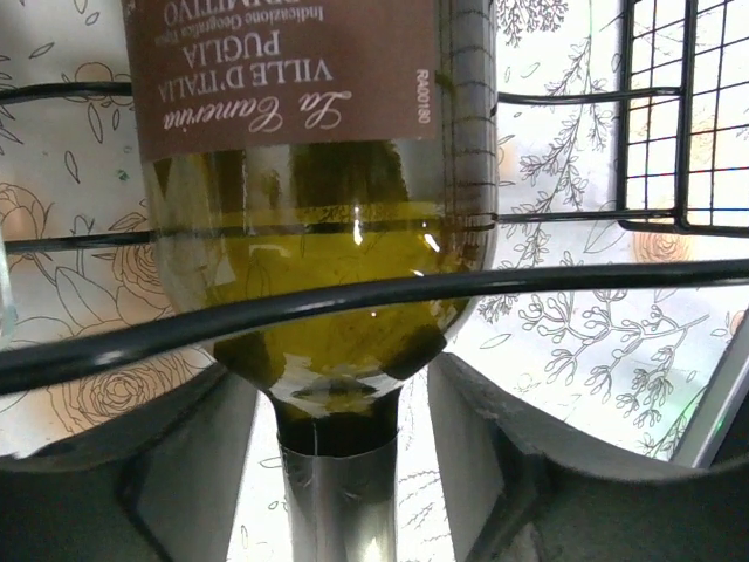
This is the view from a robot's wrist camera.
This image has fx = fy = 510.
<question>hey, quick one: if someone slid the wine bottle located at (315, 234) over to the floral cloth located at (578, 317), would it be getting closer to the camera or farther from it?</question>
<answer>farther</answer>
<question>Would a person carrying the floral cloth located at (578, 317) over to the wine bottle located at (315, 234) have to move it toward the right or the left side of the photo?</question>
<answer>left</answer>
